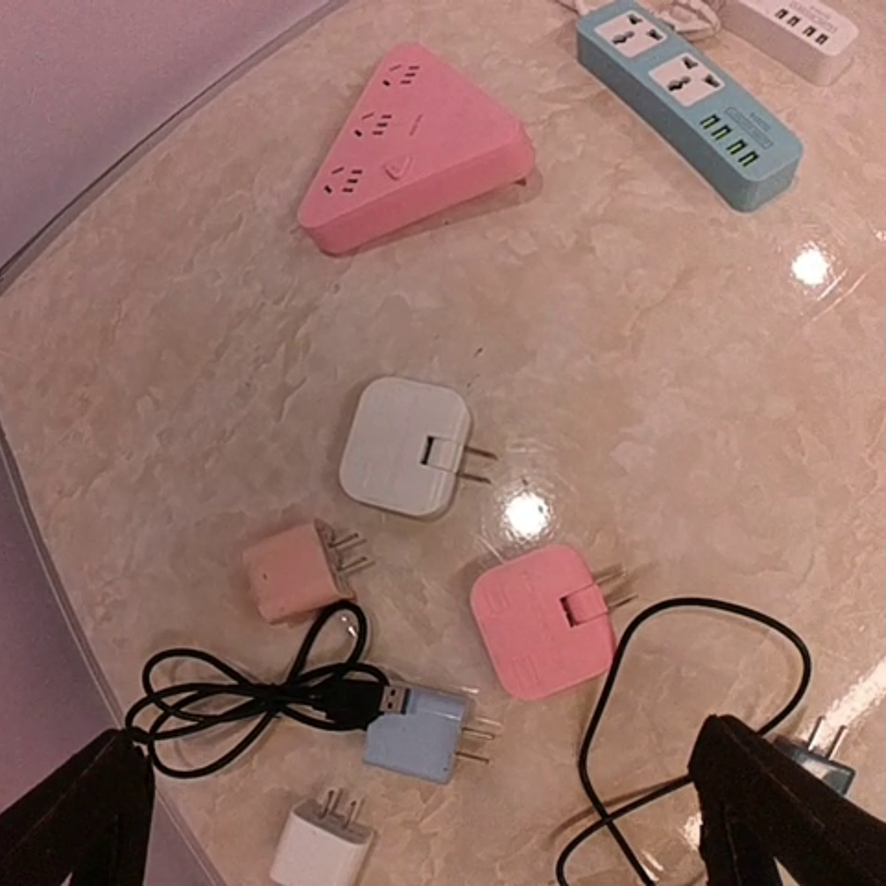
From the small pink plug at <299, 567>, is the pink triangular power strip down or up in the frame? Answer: up
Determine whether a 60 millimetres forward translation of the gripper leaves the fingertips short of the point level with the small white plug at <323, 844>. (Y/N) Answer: Y
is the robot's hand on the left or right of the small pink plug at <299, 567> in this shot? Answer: right
